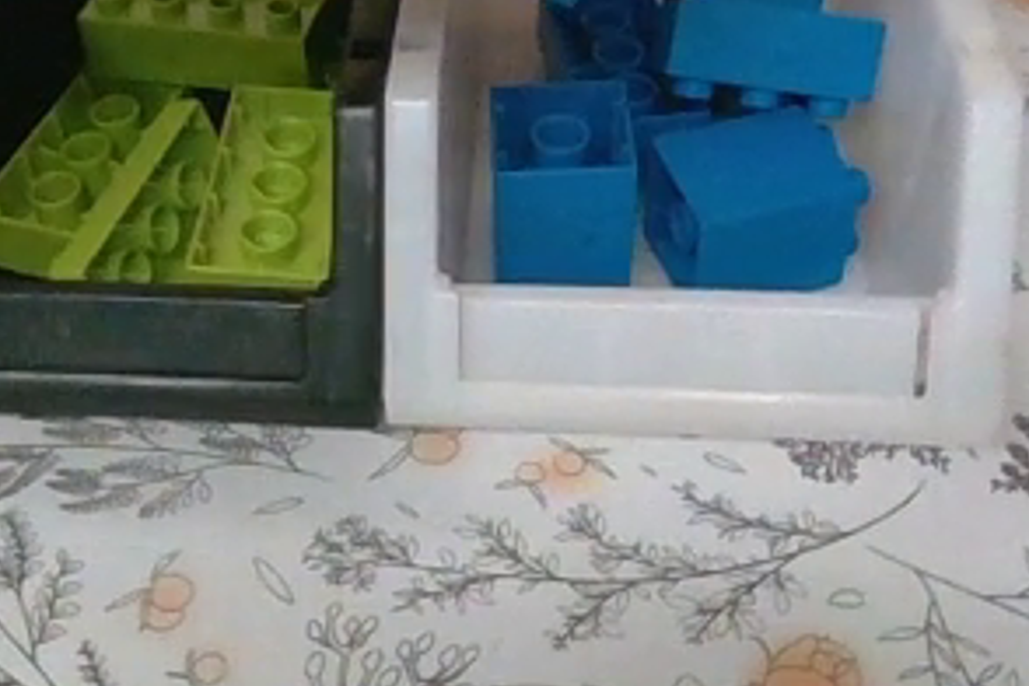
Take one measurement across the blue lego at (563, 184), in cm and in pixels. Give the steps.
Physical span ≈ 3.1 cm
Edge pixels: (496, 186), (636, 182)
Apparent span = √((636 − 496)² + (186 − 182)²) = 140 px
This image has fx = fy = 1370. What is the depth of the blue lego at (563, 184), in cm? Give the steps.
Distance from the camera = focal length × physical span / apparent span = 1370 × 3.1 / 140 = 30.3 cm
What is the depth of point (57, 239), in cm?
33.0
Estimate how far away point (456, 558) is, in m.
0.287
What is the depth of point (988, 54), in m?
0.265
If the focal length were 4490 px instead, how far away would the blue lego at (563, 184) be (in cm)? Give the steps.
Distance from the camera = focal length × physical span / apparent span = 4490 × 3.1 / 140 = 99.4 cm
